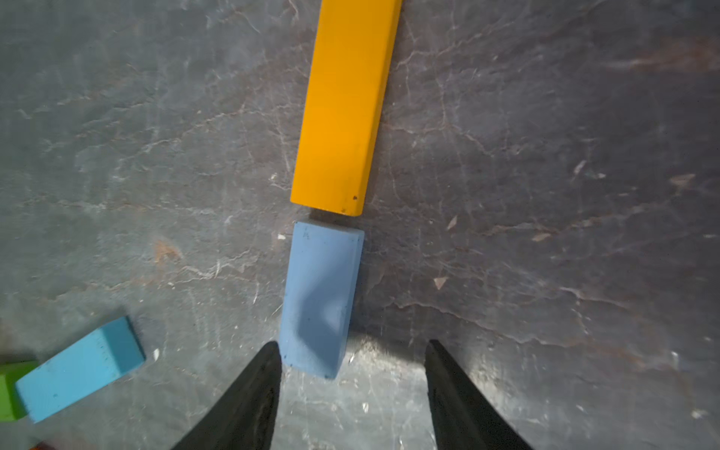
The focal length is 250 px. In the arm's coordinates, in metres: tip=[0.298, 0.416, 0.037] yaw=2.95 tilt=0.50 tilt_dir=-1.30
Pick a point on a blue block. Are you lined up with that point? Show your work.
Blue block: pixel (106, 353)
Where the gripper would land: (367, 334)
Error right in the image ≈ -0.143 m
Error up in the image ≈ -0.021 m
Image right, in the arm's axes = (cos(yaw), sin(yaw)) = (cos(2.95), sin(2.95)) = (-0.982, 0.190)
Image up, in the arm's axes = (-sin(yaw), cos(yaw)) = (-0.190, -0.982)
Move = error right × image right + error up × image up = -0.143 × (-0.982, 0.190) + (-0.021) × (-0.190, -0.982) = (0.144, -0.007) m
Goal = tip + move = (0.298, 0.416) + (0.144, -0.007) = (0.442, 0.409) m
Length of the move = √(0.144² + (-0.007)²) = 0.144 m
Lined up (within 0.02 m)? 0.144 ≥ 0.02, so no
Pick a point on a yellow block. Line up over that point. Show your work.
Yellow block: pixel (356, 25)
Where the gripper would land: (367, 334)
Error right in the image ≈ -0.001 m
Error up in the image ≈ 0.119 m
Image right, in the arm's axes = (cos(yaw), sin(yaw)) = (cos(2.95), sin(2.95)) = (-0.982, 0.190)
Image up, in the arm's axes = (-sin(yaw), cos(yaw)) = (-0.190, -0.982)
Move = error right × image right + error up × image up = -0.001 × (-0.982, 0.190) + 0.119 × (-0.190, -0.982) = (-0.022, -0.117) m
Goal = tip + move = (0.298, 0.416) + (-0.022, -0.117) = (0.276, 0.299) m
Length of the move = √((-0.022)² + (-0.117)²) = 0.119 m
Lined up before moving (within 0.02 m)? 0.119 ≥ 0.02, so no
